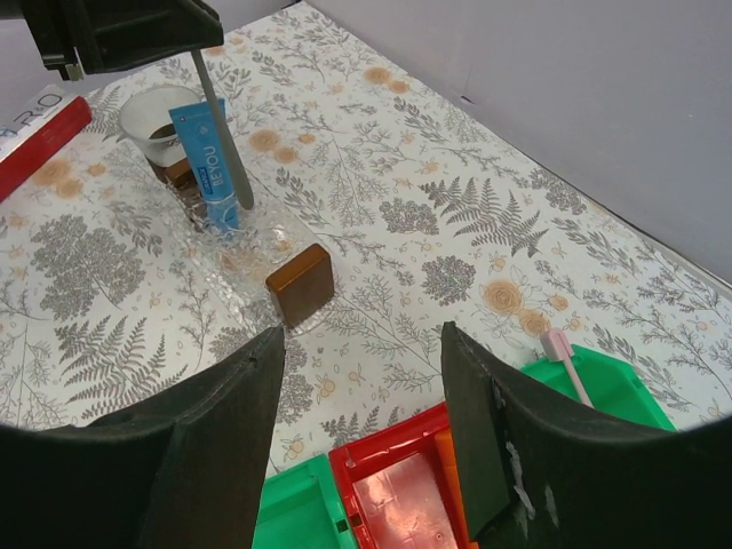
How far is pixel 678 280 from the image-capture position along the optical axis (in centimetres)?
47.9

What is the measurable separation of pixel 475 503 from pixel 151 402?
2.97 inches

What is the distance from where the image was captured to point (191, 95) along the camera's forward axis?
0.460 metres

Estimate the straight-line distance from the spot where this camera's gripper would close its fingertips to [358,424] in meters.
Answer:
0.275

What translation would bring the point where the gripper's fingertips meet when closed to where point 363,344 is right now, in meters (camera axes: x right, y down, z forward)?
(-0.002, 0.045, 0.291)

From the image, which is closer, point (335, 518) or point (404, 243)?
point (335, 518)

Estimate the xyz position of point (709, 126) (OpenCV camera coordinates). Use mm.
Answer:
(327, -146, 423)

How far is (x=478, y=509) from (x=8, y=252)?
581 millimetres

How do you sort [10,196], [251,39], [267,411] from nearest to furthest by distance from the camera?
[267,411], [10,196], [251,39]

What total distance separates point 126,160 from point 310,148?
233 millimetres

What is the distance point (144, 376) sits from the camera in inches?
16.58

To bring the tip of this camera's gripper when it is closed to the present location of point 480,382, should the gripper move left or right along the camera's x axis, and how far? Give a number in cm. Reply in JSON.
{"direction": "right", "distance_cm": 2.7}

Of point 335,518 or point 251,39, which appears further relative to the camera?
point 251,39

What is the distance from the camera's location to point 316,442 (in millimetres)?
393

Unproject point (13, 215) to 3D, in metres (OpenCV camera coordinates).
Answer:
(-0.412, -0.075, 0.518)

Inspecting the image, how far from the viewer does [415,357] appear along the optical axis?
1.423 feet

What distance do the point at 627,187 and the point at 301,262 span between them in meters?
0.393

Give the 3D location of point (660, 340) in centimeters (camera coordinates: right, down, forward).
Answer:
(29.3, 6.1, 44.4)

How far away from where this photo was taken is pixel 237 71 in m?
0.659

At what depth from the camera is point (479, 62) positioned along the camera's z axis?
573 mm

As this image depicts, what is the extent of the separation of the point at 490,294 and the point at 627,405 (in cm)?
16.4

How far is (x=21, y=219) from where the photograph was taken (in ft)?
1.694

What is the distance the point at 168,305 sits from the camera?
0.459 m

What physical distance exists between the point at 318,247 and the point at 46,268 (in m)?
0.316

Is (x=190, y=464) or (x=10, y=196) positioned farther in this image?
(x=10, y=196)

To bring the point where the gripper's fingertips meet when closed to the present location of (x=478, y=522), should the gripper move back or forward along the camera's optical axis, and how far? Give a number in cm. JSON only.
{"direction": "back", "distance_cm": 4.8}

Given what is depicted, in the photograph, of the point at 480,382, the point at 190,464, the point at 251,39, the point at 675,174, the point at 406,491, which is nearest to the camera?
the point at 190,464
